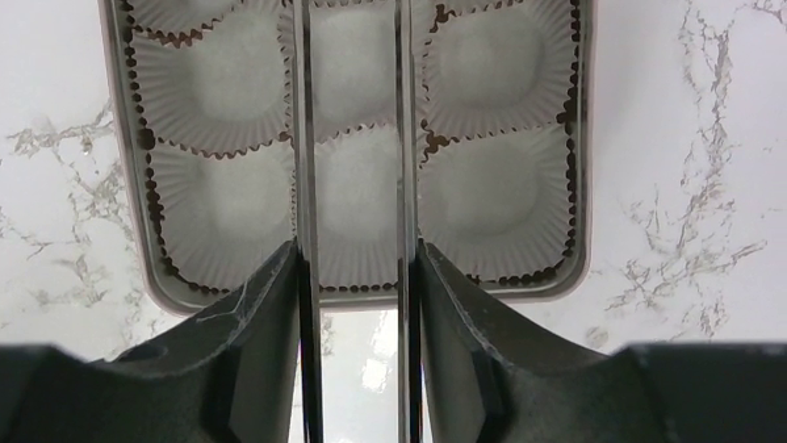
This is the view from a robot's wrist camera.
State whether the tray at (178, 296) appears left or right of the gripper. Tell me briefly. Left for the tray.
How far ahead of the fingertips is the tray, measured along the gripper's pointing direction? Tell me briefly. Around 1.0 in to go.
